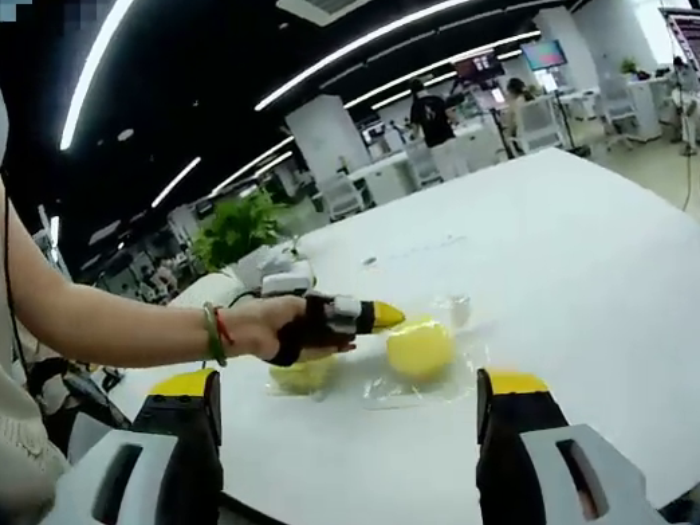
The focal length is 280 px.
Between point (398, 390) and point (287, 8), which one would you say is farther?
point (287, 8)

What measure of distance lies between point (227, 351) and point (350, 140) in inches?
223.32

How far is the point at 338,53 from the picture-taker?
324.2cm

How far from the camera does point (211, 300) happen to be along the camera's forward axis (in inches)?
46.28

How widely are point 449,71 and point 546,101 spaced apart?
3.671 meters

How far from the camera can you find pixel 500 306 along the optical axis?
13.65 inches

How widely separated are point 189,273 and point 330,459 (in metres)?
5.708

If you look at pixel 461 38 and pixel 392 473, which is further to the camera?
pixel 461 38

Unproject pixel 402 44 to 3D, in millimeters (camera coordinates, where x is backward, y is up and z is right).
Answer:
(-4143, 4101, 1021)

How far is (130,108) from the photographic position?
2111mm

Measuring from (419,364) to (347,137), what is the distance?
222.57 inches

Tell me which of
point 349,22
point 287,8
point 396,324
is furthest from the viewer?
point 349,22

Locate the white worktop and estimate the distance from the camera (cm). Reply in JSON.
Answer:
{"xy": [588, 267], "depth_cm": 29.8}

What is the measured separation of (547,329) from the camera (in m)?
0.266

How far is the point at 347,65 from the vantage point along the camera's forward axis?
4.404 meters

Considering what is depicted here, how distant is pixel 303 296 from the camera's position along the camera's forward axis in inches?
13.26

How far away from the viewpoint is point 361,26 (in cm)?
273.7

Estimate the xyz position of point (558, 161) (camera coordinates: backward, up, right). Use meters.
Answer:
(-0.692, 0.316, 0.678)
